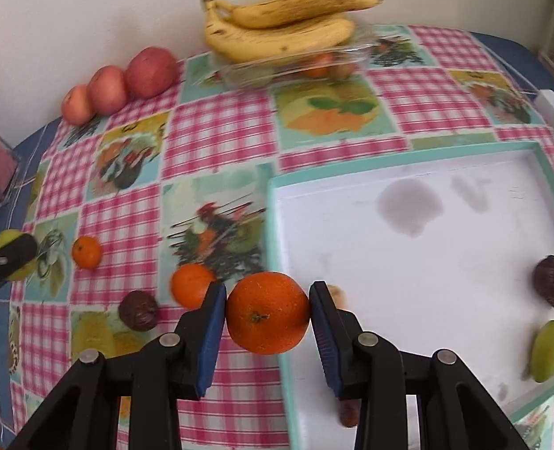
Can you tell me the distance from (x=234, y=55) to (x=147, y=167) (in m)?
0.15

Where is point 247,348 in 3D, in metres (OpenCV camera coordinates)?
(-0.013, 0.055, 0.111)

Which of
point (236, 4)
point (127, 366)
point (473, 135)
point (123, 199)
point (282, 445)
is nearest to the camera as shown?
point (127, 366)

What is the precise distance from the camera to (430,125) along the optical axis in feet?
0.75

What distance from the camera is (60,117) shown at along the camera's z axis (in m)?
0.40

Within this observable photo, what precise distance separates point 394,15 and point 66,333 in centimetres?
62.9

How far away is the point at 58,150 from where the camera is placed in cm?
33.7

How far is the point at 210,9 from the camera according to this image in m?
0.23

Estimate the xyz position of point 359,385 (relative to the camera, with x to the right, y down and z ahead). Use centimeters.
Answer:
(2.3, 4.5, 6.4)

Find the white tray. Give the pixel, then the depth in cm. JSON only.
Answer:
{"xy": [420, 269], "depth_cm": 18.6}

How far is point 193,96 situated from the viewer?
317 mm

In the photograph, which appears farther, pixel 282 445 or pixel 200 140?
pixel 200 140

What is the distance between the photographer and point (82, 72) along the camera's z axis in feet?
1.10

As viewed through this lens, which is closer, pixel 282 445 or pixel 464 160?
pixel 282 445

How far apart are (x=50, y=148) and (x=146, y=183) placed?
297mm

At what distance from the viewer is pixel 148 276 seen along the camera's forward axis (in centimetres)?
22.5

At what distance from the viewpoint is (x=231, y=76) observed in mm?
262

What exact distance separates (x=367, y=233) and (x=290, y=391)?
0.13 meters
